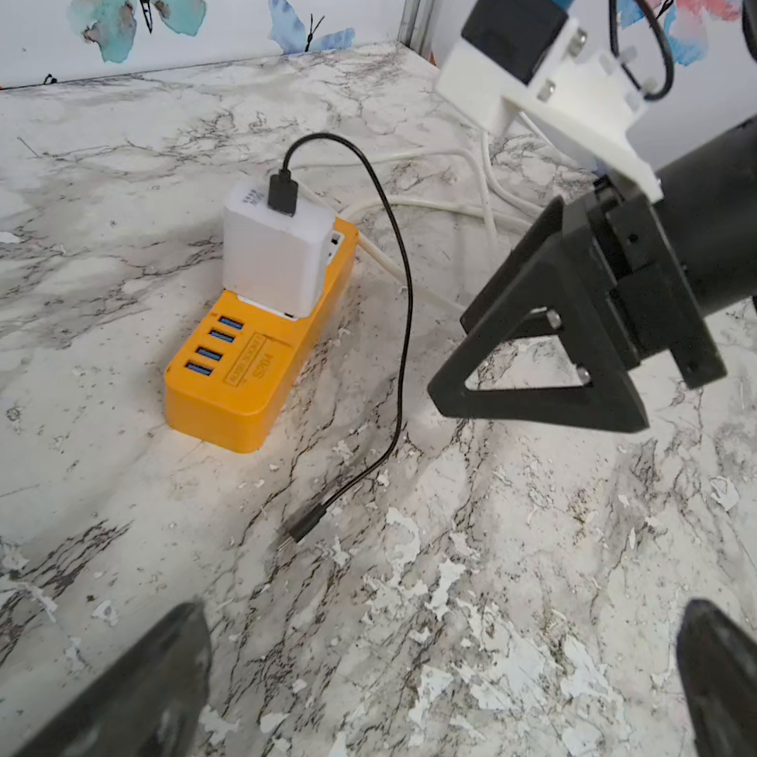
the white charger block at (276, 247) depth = 25.8 centimetres
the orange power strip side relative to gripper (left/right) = left
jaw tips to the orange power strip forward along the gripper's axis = 15.3 centimetres
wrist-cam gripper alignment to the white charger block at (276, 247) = left: 7.9 centimetres and up: 0.4 centimetres
